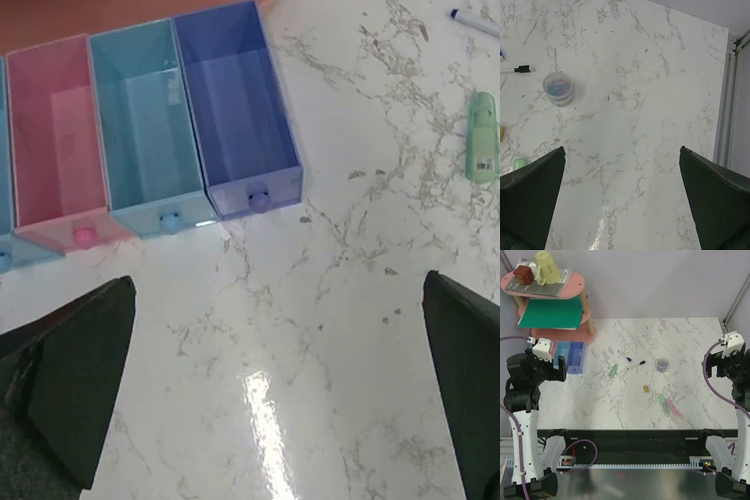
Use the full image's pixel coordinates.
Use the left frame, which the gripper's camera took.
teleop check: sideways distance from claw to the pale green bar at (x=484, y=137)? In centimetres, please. Right by 17.9 cm.
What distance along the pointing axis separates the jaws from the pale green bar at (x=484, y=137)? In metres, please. 0.258 m.
